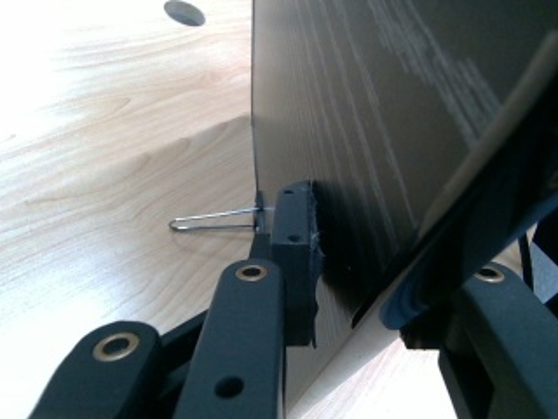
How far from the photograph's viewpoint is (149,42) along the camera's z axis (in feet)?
1.363

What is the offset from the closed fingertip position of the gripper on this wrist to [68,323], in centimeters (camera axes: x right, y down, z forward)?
(-14.8, 6.9, 13.3)

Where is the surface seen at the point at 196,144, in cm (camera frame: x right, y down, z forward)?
(-7.7, -6.1, 36.2)

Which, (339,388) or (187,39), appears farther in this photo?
(187,39)

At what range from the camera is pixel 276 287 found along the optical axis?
2.82 inches

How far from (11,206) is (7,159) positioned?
40mm

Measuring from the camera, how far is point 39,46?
35.6 centimetres

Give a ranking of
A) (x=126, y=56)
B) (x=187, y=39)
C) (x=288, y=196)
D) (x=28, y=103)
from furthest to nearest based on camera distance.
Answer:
(x=187, y=39)
(x=126, y=56)
(x=28, y=103)
(x=288, y=196)

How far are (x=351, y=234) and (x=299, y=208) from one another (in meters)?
0.020

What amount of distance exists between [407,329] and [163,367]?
0.162ft

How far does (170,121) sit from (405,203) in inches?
13.38

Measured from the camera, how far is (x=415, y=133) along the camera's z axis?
56 mm

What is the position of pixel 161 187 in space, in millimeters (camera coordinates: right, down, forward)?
(-97, -18, 322)

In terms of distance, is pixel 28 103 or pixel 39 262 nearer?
pixel 39 262

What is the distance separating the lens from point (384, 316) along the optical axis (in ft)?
0.240

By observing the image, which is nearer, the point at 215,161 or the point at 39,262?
the point at 39,262

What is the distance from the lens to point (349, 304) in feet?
0.272

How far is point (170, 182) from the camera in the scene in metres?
0.328

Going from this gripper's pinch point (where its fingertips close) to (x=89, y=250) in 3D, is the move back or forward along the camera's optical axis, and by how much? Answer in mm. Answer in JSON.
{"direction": "forward", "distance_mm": 162}

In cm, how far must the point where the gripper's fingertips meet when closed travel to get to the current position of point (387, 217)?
4.6

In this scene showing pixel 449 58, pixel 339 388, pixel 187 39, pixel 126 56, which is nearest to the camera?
pixel 449 58

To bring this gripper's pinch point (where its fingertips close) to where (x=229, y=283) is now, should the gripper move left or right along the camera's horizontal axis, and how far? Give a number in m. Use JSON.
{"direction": "left", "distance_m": 0.027}

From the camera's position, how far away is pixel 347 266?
85 millimetres

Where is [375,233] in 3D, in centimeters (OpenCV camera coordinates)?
(1.8, 0.4, 7.0)

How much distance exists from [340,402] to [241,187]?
0.647ft

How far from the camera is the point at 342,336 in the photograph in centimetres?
8.8

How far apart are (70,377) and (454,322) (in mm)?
66
